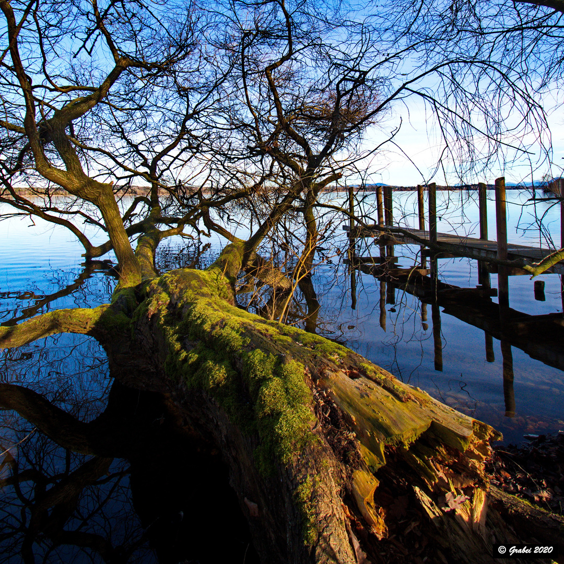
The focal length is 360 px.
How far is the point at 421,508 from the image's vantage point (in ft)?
6.09

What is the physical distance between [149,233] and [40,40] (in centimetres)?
407

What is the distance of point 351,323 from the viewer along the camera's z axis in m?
8.34

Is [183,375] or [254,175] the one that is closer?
[183,375]

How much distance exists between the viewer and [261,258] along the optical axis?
715cm

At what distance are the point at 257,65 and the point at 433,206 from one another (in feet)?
20.0

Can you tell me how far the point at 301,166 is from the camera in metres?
7.26

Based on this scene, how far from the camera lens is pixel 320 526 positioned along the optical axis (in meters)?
1.66

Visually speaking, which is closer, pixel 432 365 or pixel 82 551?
pixel 82 551

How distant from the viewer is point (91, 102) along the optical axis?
6.30 m

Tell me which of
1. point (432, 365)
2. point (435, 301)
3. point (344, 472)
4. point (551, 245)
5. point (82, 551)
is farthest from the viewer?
point (435, 301)

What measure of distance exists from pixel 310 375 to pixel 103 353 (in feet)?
18.3

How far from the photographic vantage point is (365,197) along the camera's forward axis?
17.3 ft

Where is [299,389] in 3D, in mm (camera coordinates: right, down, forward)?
(110, 672, 2244)

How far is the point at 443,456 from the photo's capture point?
194 cm

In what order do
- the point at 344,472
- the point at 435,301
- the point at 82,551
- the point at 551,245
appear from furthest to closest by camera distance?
the point at 435,301 → the point at 551,245 → the point at 82,551 → the point at 344,472

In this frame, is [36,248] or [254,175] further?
[36,248]

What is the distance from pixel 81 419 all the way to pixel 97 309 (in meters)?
1.44

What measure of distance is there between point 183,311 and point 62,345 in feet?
15.1

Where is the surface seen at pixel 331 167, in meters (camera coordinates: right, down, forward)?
(0.81, -1.86, 5.80)

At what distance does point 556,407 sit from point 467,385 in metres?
1.08

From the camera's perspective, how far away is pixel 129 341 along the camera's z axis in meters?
4.78

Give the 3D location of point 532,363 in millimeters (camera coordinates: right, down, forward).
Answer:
(4262, 1382, 6098)
